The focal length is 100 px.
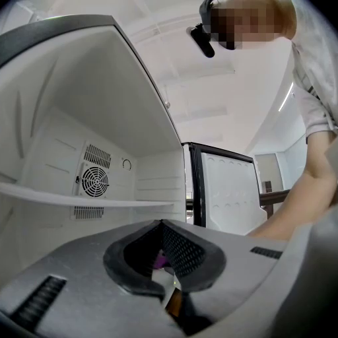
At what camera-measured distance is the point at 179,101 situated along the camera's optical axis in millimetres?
2104

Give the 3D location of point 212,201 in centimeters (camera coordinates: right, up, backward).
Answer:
(15.1, -11.3, -32.7)

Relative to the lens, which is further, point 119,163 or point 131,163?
point 131,163

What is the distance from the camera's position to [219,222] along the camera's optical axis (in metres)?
0.316

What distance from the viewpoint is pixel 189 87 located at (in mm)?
1793

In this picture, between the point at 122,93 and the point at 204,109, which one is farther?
the point at 204,109

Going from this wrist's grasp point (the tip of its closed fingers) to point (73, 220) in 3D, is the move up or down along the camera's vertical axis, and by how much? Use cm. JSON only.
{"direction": "down", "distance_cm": 6.9}

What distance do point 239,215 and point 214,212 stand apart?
0.142 m

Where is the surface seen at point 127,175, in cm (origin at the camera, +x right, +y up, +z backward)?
(-15.7, -2.6, -35.4)

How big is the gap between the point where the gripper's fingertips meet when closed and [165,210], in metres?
0.226

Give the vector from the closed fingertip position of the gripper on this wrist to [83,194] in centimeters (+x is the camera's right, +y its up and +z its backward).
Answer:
(-20.1, -0.9, -7.6)

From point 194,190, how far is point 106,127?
327mm

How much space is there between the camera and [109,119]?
0.678 ft

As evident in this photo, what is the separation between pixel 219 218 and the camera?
320 mm

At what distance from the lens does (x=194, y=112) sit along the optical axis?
92.80 inches

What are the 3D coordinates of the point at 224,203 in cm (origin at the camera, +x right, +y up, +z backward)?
(21.1, -12.9, -34.3)

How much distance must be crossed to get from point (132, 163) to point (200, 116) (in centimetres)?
265.6

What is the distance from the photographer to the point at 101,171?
0.808 feet

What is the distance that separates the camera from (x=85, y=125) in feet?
0.658

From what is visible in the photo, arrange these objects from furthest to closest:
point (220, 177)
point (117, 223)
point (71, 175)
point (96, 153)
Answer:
1. point (220, 177)
2. point (117, 223)
3. point (96, 153)
4. point (71, 175)

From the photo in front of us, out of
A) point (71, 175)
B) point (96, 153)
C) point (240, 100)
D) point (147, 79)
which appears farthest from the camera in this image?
point (240, 100)

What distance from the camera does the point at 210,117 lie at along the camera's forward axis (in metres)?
2.516

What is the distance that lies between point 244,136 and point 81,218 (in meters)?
3.414

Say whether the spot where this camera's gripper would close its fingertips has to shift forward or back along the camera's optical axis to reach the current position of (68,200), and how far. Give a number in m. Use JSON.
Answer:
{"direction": "back", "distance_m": 0.057}

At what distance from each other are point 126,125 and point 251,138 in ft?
10.278

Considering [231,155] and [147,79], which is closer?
[147,79]

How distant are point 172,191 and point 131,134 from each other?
22.5cm
